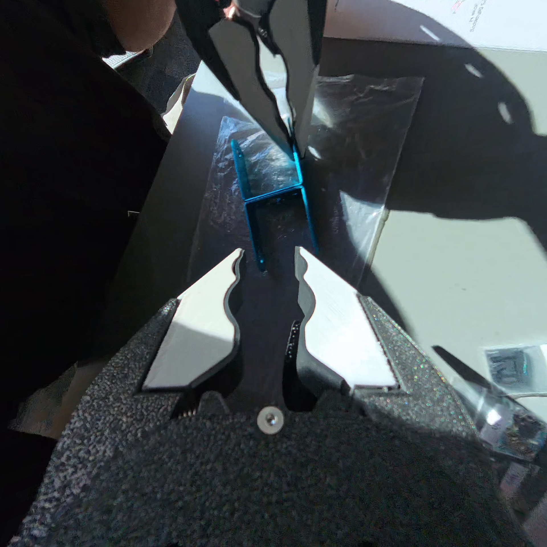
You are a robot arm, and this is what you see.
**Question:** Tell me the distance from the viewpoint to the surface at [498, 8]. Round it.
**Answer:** Approximately 17 cm

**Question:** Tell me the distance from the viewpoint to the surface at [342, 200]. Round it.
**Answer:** Approximately 21 cm

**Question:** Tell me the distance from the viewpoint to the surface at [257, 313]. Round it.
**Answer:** Approximately 24 cm

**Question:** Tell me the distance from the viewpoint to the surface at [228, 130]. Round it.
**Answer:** Approximately 24 cm

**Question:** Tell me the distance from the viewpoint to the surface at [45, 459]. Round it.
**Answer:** Approximately 25 cm

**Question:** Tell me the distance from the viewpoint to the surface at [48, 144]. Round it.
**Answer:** Approximately 20 cm

